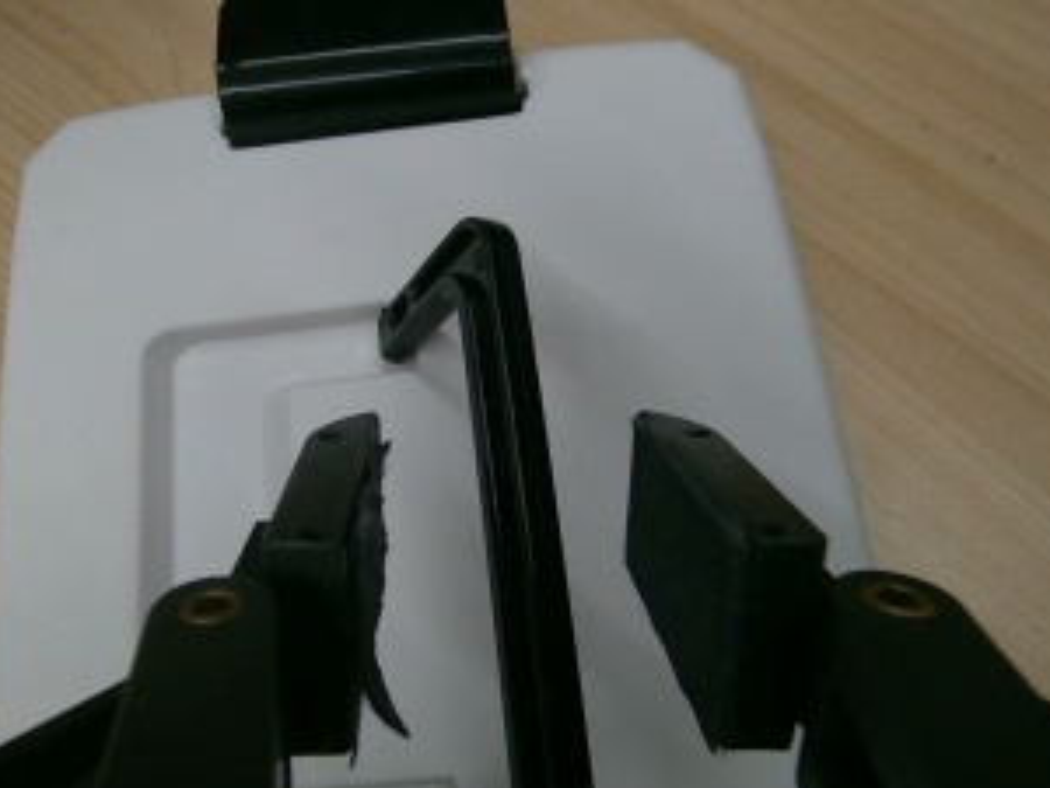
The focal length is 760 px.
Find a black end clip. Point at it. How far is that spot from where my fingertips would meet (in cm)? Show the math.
Where the fingertips would meet: at (503, 464), depth ≈ 11.2 cm
Black end clip: at (337, 64), depth ≈ 16.7 cm
Forward = object depth − fingertip depth = 16.7 − 11.2 = 5.5 cm
Right of the fingertips ≈ -3.2 cm
Down from the fingertips ≈ -8.5 cm
Distance = √(forward² + right² + down²) = √(5.5² + (-3.2)² + (-8.5)²) = 10.6 cm
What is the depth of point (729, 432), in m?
0.15
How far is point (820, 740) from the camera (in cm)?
6.6
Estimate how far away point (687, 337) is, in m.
0.16
